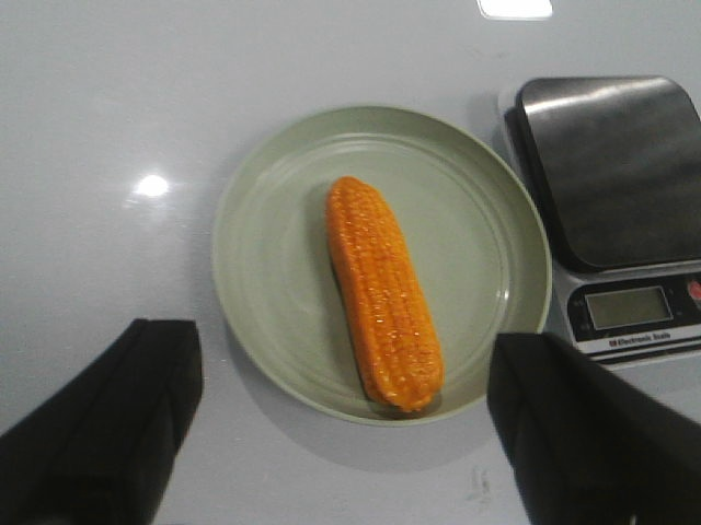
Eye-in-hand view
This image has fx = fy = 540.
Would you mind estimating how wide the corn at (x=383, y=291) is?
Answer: Probably around 43 millimeters.
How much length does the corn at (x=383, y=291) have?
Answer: Probably 133 millimeters.
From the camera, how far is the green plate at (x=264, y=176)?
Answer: Its depth is about 323 millimeters.
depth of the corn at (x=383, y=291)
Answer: It's roughly 282 millimeters from the lens.
